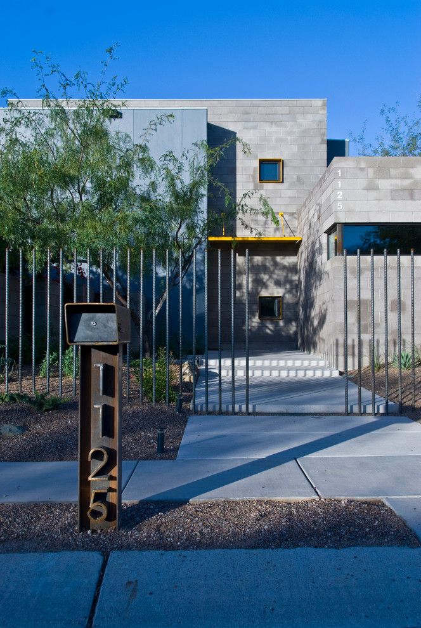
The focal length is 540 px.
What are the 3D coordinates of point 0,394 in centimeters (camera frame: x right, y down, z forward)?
(-349, 133, 898)

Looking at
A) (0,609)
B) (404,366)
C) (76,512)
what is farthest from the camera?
(404,366)

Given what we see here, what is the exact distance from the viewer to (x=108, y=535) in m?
4.16

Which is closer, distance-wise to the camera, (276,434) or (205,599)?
(205,599)

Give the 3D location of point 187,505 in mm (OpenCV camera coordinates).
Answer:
(-202, 1678, 4730)

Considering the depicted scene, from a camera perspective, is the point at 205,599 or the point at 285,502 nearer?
the point at 205,599

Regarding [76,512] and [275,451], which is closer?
[76,512]

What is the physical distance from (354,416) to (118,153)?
7.98 m

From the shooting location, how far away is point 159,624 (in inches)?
122

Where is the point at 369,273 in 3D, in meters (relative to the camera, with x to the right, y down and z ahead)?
(4.06, -1.04, 13.78)

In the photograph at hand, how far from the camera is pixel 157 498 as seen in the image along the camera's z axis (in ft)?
15.9

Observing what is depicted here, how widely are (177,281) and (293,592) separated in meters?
12.8

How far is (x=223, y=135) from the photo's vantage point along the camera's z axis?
69.2ft

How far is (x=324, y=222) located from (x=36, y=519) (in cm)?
1194

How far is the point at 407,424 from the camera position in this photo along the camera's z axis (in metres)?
8.09

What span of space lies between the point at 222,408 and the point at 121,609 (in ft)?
19.0

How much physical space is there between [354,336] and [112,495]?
1033 centimetres

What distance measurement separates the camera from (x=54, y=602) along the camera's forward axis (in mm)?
3287

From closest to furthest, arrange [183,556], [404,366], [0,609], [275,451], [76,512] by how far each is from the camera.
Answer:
[0,609] < [183,556] < [76,512] < [275,451] < [404,366]

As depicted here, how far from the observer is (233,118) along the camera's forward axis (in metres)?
21.1

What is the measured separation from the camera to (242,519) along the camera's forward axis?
14.5 feet

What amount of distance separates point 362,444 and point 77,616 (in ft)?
15.1

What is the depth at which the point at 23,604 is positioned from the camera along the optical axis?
3279 mm
